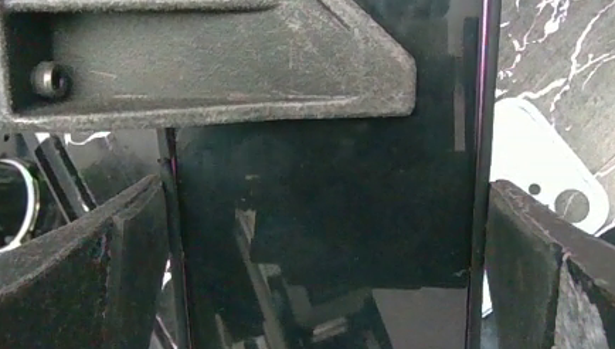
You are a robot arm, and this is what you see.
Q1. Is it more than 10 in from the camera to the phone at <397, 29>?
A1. nope

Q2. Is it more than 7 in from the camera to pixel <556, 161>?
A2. yep

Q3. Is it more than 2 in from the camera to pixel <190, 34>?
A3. yep

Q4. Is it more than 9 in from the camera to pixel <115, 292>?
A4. nope

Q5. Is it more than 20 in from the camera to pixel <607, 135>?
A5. nope

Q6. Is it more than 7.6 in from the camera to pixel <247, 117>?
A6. nope

